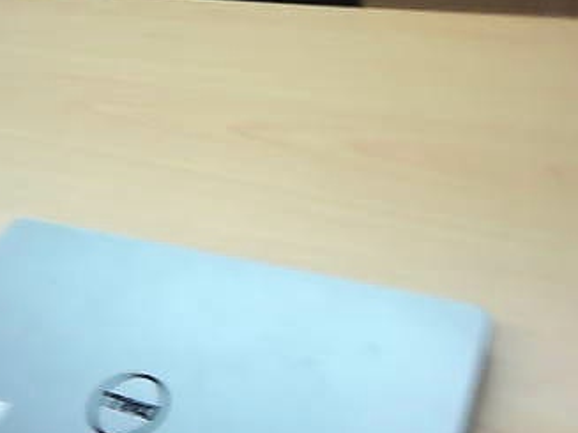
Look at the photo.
<question>How far is it from the spot at 271,181 over to the spot at 287,280?
A: 12.5cm
B: 5.8cm
C: 27.1cm
D: 58.4cm</question>
<answer>A</answer>
<question>How far is it from the spot at 462,184 over to the spot at 246,177?
A: 10.8cm
B: 7.6cm
C: 15.2cm</question>
<answer>C</answer>
<question>How far is it from the spot at 534,59 over to the spot at 380,36?
A: 22.7cm
B: 13.6cm
C: 8.2cm
D: 4.9cm</question>
<answer>B</answer>
<question>Does the spot at 271,181 lie beyond 30cm of the camera?
A: No
B: Yes</question>
<answer>B</answer>
<question>What's the z-distance of the spot at 462,184 from the camera?
A: 55.4cm
B: 347.4cm
C: 102.2cm
D: 188.4cm</question>
<answer>A</answer>
<question>Tell me: the spot at 366,336 or the spot at 246,177, which is nearer the camera?
A: the spot at 366,336
B: the spot at 246,177</question>
<answer>A</answer>
<question>Under 30cm from the camera, the spot at 287,280?
A: Yes
B: No</question>
<answer>B</answer>
<question>Where along the depth axis is the spot at 380,36, counting from the camera?
A: 234.8cm
B: 130.7cm
C: 40.5cm
D: 72.7cm</question>
<answer>D</answer>
